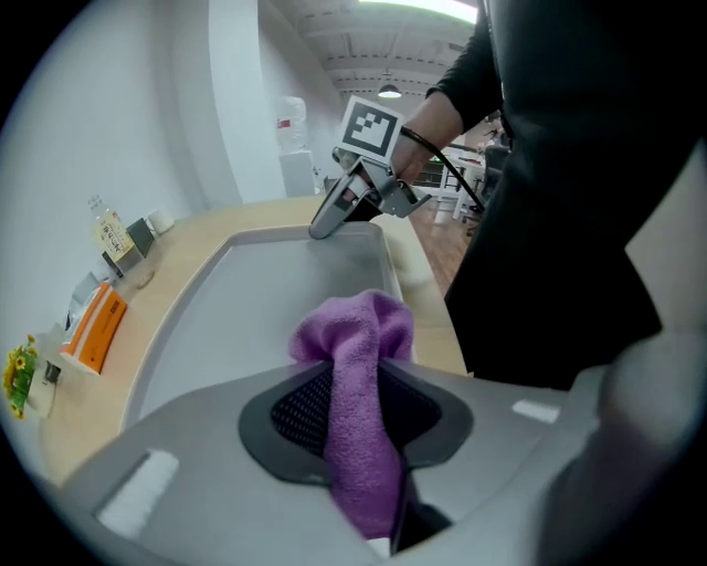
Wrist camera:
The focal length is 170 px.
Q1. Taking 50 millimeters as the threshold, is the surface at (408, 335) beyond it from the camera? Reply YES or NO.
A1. YES

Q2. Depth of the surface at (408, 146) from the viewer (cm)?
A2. Its depth is about 17 centimeters.

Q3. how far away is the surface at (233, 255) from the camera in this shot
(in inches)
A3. 9 inches from the camera.

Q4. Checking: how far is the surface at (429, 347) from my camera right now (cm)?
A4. 14 centimeters from the camera.

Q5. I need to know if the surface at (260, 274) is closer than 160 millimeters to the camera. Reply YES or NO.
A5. NO

